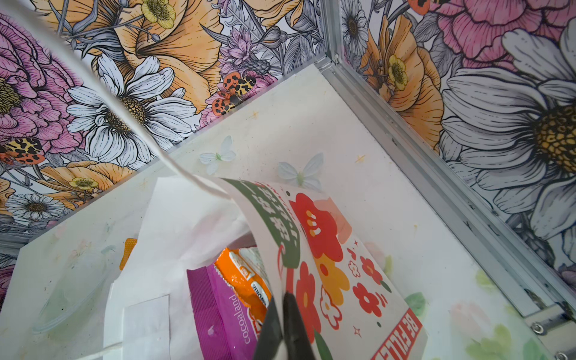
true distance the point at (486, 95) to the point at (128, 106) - 0.71 metres
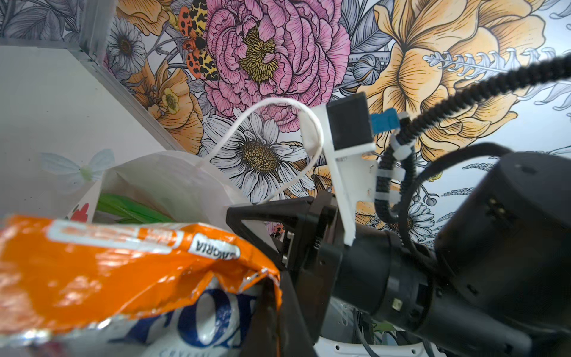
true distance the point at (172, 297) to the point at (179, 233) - 0.02 metres
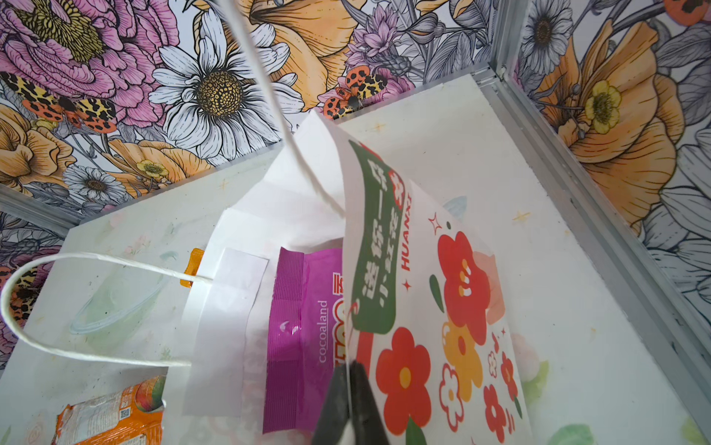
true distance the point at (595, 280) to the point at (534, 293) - 0.07 metres
